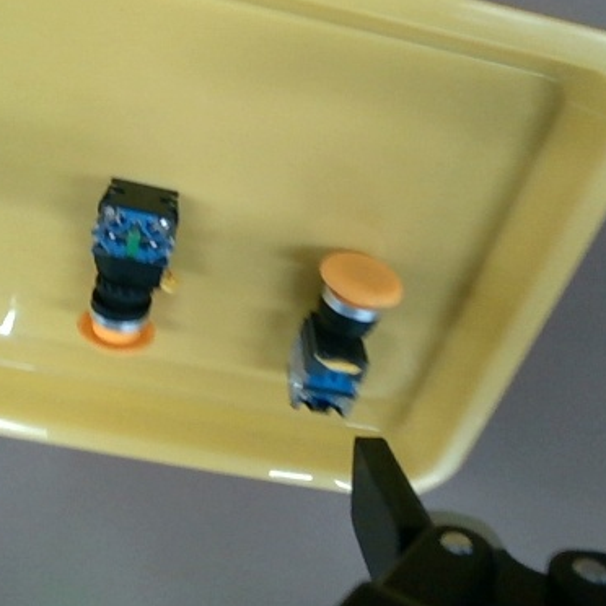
Input: Measure how far the yellow tray near (18, 49) is from the gripper's fingertips. Round it.
Output: About 7 inches
Input: Along the gripper's pointing direction, would the orange-yellow cap near (359, 277) lie beyond a 10 inches advance? Reply YES or NO.
Output: NO
Input: What two moves in the plane perpendicular to the gripper's axis would put the TCP in line with the orange-yellow cap near (359, 277)? Round it.
Output: 3 inches to the right / 1 inch up
